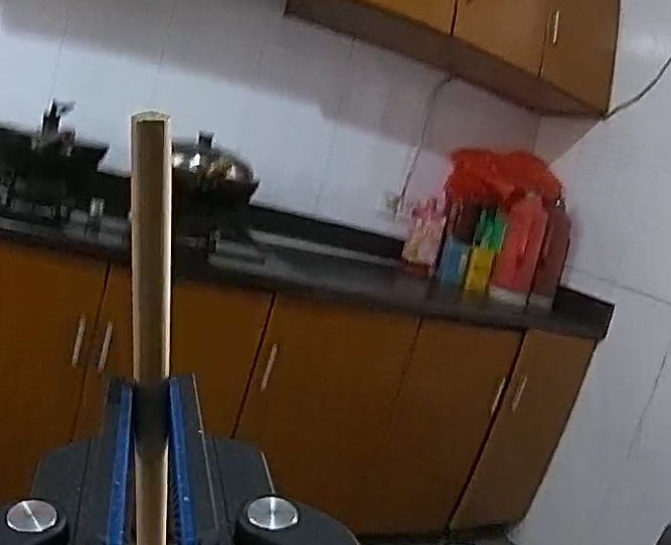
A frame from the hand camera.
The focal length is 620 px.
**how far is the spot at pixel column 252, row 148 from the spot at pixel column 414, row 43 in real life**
61.7 centimetres

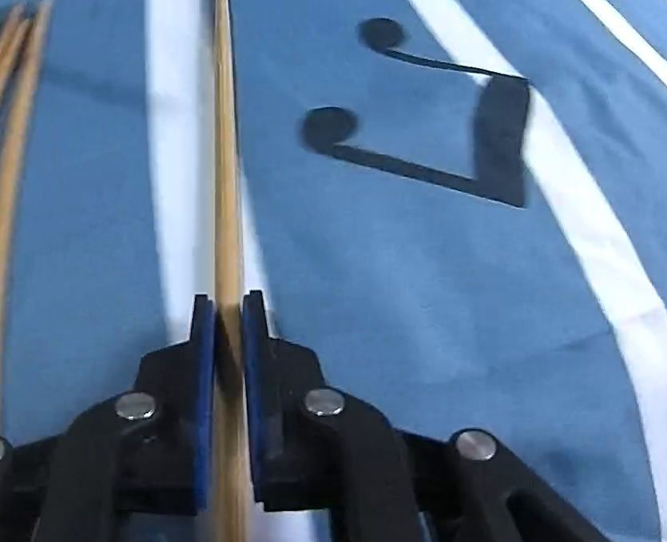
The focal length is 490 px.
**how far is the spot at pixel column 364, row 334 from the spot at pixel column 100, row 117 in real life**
12.4 centimetres

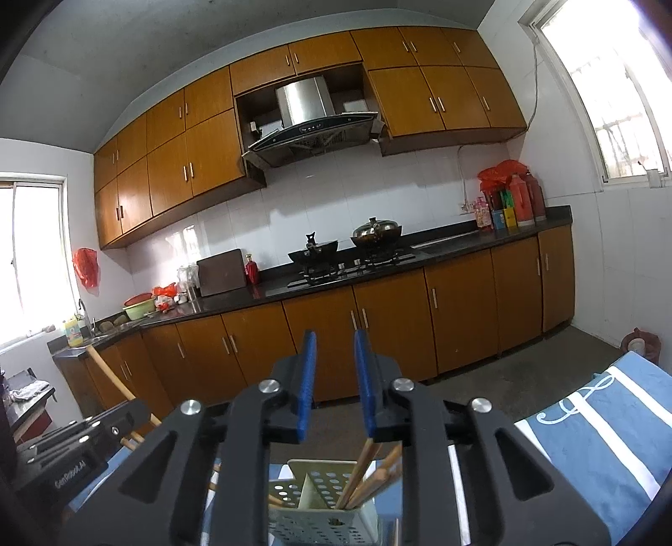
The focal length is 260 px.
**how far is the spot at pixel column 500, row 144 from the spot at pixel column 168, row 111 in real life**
268.3 centimetres

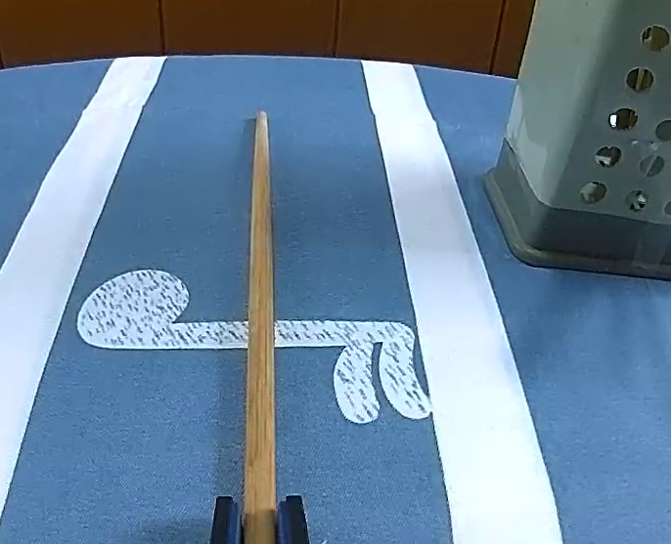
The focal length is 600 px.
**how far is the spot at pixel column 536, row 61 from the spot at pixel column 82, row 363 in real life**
17.2 centimetres

